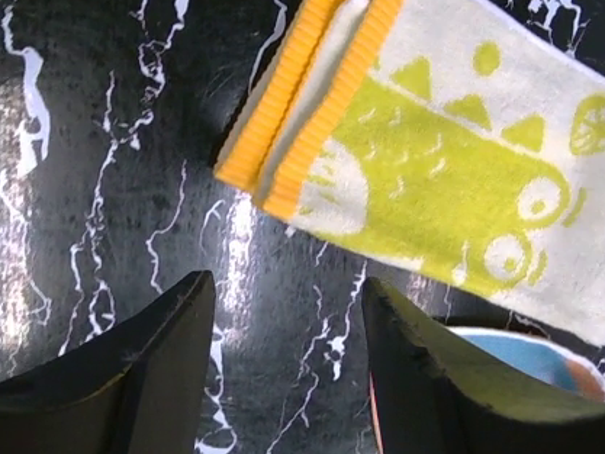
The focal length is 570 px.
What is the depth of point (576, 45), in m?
0.287
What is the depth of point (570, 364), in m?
0.324
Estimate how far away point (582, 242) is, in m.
0.306
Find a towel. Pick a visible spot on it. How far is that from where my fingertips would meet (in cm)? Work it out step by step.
Where the fingertips would meet: pixel (287, 289), depth ≈ 14.9 cm
Towel: pixel (462, 155), depth ≈ 27.2 cm
Forward = object depth - fingertip depth = 27.2 - 14.9 = 12.3 cm
Right of the fingertips ≈ 8.2 cm
Down from the fingertips ≈ -4.8 cm
Distance = √(forward² + right² + down²) = √(12.3² + 8.2² + (-4.8)²) = 15.5 cm
